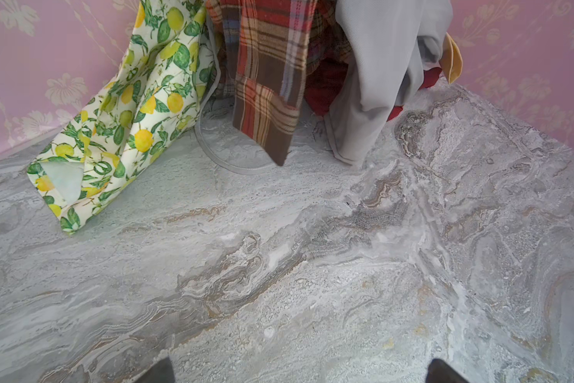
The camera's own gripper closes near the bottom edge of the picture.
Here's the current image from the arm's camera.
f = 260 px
the red cloth at 324,82 lateral offset from jaws: Right 46 mm
the grey cloth at 394,28 separation from fingertips: 326 mm
the plaid cloth at 265,26 in-plane fingertip correction: Left 25 mm, then up 128 mm
the red cloth at 324,82 forward separation from the gripper tips along the tool axis: 421 mm
Wrist image vertical direction from the gripper axis for the red cloth at 324,82: Up
